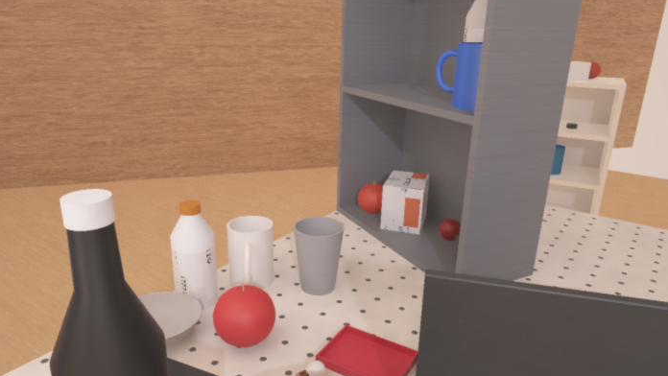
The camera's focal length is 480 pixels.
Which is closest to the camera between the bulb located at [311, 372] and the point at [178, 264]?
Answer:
the bulb located at [311, 372]
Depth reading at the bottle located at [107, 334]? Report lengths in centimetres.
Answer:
30.7 cm
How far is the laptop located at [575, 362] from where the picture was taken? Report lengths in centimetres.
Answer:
38.8 cm
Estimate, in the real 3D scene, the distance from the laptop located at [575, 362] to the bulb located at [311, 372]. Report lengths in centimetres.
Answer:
29.5 cm
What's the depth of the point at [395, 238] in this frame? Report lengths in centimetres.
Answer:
94.5 cm
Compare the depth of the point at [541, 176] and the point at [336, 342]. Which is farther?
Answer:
the point at [541, 176]
